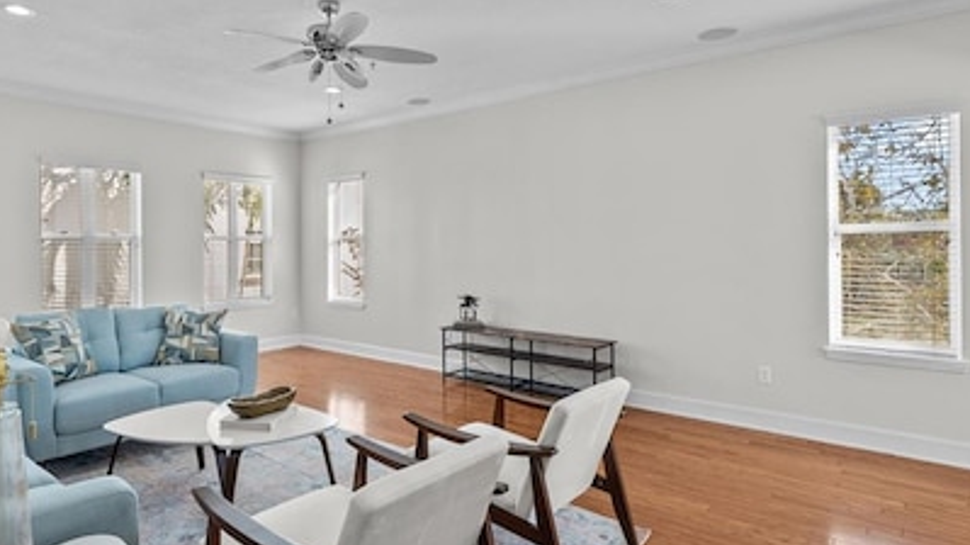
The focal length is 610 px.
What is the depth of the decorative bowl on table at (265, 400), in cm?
297.8
